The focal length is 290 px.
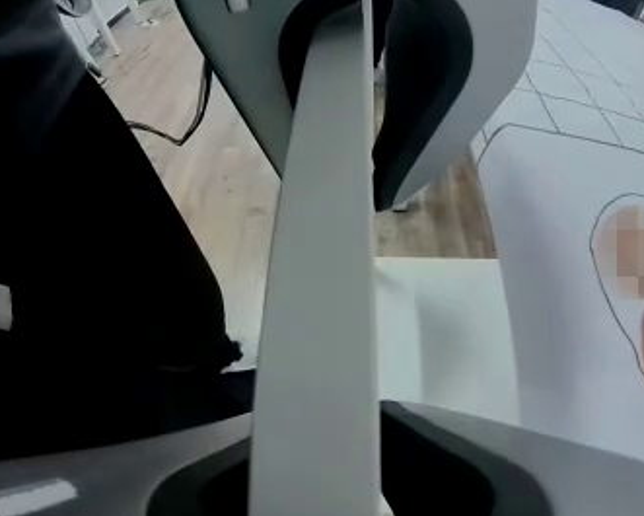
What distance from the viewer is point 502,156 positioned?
170 millimetres

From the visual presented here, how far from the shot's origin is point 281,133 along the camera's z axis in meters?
0.094

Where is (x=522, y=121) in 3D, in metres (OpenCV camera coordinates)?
(0.145, -0.101, 0.174)

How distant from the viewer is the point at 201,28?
0.063 m

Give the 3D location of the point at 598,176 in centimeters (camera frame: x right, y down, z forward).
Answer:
(18.9, -5.7, 14.8)

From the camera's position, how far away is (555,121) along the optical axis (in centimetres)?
17.2

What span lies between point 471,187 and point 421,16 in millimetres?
1086

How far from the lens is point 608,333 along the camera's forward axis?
10.7 cm

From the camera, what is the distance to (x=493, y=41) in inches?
2.45

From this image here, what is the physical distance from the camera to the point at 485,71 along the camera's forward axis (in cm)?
7.0

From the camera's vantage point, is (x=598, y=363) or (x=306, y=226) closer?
(x=306, y=226)

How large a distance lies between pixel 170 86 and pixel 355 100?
1.925 metres

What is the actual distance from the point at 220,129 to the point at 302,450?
1436 millimetres

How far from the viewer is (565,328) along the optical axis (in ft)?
0.372

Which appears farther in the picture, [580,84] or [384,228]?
[384,228]

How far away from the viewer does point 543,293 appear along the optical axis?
12.5 centimetres

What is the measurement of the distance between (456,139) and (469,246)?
3.036 ft

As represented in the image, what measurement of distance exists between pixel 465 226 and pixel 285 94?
0.994m

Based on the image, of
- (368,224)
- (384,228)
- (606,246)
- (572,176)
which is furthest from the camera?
(384,228)

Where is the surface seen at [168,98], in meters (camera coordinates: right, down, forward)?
(-0.869, -0.875, 1.434)

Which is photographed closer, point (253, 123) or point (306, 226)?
point (306, 226)

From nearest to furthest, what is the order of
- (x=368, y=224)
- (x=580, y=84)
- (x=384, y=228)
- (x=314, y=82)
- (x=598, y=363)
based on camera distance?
(x=368, y=224), (x=314, y=82), (x=598, y=363), (x=580, y=84), (x=384, y=228)

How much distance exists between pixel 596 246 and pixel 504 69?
13.0 centimetres
